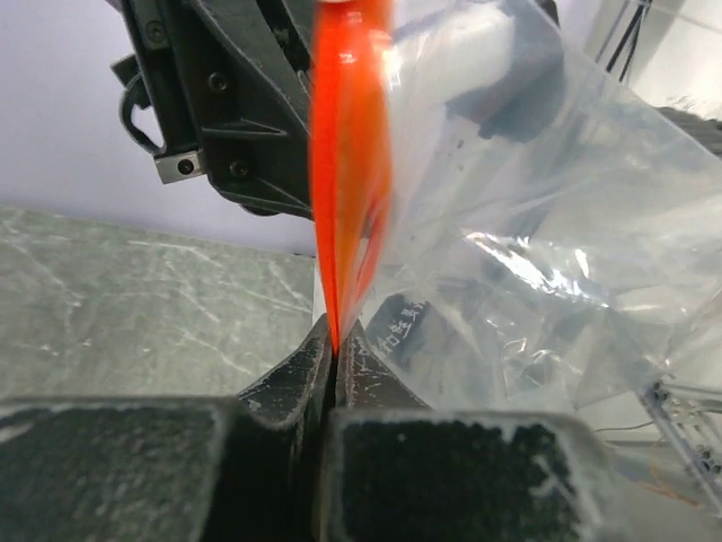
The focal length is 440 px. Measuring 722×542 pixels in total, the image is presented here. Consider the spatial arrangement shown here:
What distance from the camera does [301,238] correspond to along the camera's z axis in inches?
31.75

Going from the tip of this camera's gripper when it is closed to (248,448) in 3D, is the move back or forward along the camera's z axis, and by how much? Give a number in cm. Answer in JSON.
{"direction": "back", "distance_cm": 10.6}

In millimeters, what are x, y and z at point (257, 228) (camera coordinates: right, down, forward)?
(-182, -81, 790)

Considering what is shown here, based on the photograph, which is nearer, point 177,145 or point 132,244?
point 177,145

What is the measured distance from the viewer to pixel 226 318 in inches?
23.86

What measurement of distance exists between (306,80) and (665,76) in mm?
634

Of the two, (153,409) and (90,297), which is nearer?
(153,409)

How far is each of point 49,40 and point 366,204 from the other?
720 millimetres

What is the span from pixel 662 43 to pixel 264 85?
650 millimetres

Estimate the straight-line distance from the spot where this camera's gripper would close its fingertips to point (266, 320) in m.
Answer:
0.493

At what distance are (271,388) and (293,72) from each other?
86 mm

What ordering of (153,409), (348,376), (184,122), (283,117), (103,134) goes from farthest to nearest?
1. (103,134)
2. (184,122)
3. (283,117)
4. (348,376)
5. (153,409)

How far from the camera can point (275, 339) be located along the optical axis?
1.963ft

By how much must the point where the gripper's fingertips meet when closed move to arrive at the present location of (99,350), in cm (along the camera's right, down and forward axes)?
(-30.7, 7.2, 36.6)

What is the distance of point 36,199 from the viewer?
0.740 metres

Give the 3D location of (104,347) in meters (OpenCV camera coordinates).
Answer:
(-0.304, 0.087, 0.522)

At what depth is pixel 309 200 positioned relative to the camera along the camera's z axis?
137 millimetres

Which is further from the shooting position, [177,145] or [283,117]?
[177,145]

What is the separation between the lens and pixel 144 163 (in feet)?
2.328

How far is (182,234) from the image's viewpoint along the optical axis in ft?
2.573

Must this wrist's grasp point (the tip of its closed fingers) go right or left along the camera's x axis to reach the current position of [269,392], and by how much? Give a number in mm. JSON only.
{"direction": "left", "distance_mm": 19}

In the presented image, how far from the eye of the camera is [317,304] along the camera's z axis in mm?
673

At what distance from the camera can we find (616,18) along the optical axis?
590 mm

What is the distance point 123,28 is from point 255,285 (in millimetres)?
397

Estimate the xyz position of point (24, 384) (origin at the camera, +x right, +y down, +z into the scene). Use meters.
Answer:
(-0.354, 0.117, 0.460)

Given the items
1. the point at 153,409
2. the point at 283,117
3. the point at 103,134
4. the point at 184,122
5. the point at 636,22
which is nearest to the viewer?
the point at 153,409

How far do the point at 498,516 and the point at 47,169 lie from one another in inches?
34.42
